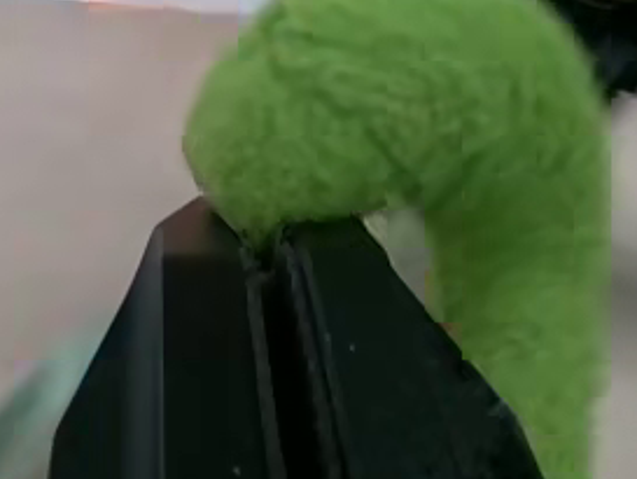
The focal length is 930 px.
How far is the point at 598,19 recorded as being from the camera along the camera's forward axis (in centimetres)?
27.0

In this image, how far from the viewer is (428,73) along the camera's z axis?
0.293 ft

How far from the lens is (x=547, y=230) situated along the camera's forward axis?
4.09 inches

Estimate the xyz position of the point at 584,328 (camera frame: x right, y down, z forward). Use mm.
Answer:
(29, 10, 111)

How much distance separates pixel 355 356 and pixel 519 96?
0.04 m

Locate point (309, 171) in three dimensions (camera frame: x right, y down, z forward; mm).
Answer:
(-1, -6, 85)

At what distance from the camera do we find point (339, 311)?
7.4cm

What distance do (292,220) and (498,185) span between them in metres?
0.03

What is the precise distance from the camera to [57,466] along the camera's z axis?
6.2 centimetres

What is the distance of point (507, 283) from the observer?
0.350 feet

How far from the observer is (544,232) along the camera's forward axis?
0.342ft

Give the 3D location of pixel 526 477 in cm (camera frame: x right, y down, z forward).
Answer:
(1.3, 1.6, 6.5)

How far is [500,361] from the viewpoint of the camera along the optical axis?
0.11 metres

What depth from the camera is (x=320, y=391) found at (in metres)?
0.07
